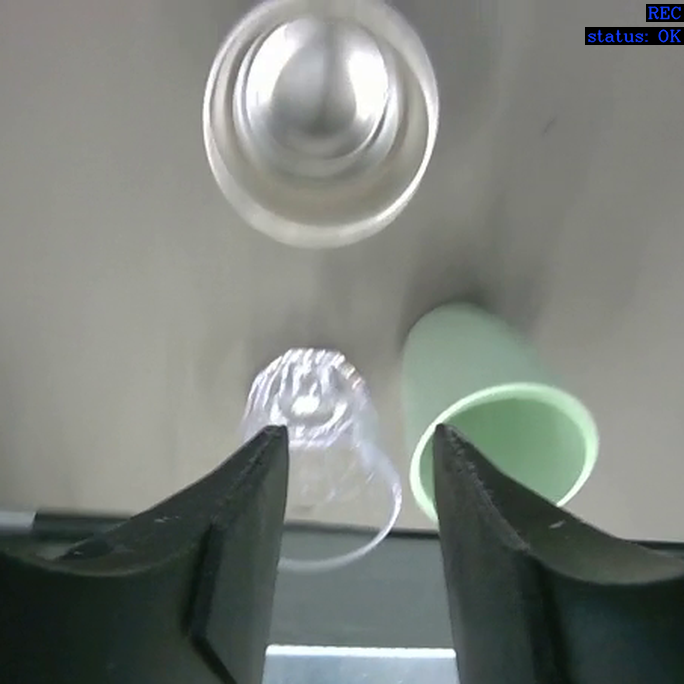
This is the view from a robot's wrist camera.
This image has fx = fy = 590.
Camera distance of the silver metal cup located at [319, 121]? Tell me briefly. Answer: About 0.271 m from the camera.
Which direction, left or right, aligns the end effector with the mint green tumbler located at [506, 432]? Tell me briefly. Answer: Pretty sure it's right.
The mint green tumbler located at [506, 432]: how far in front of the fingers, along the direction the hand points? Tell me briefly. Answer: Close to 0.088 m.
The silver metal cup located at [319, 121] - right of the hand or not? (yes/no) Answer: No
